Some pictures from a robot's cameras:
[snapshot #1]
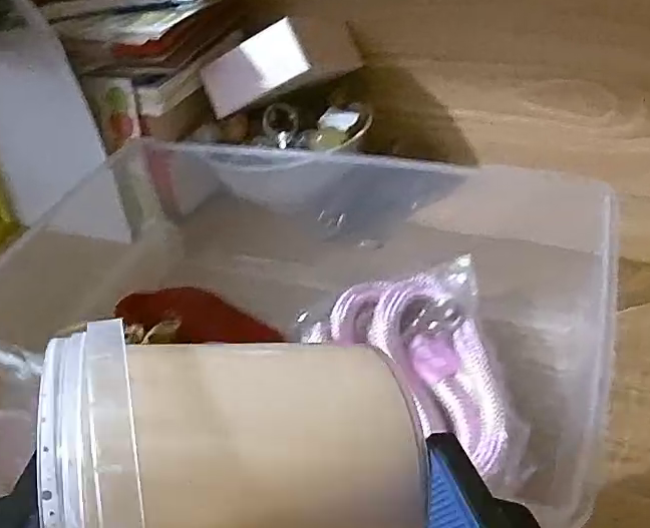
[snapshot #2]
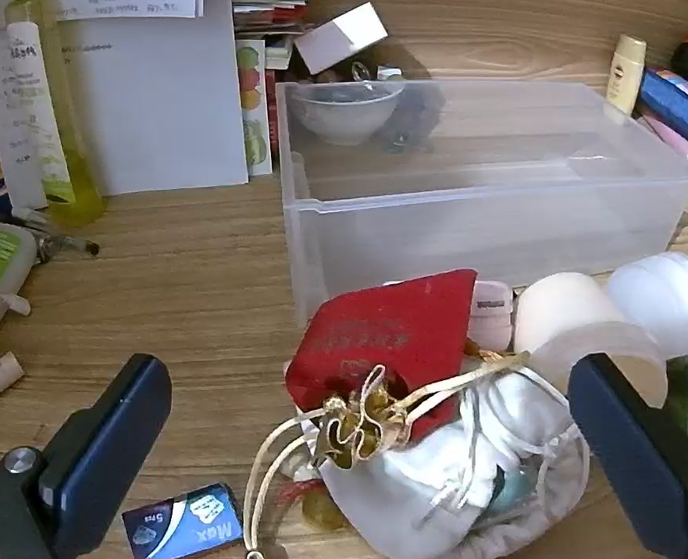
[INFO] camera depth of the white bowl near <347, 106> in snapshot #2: 341 mm
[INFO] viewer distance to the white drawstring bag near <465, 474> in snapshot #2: 138 mm
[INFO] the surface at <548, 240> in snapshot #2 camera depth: 250 mm
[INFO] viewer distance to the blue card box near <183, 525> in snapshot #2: 168 mm
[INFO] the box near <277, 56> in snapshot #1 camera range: 333 mm
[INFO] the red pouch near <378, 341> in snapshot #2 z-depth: 166 mm
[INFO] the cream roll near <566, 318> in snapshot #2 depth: 181 mm
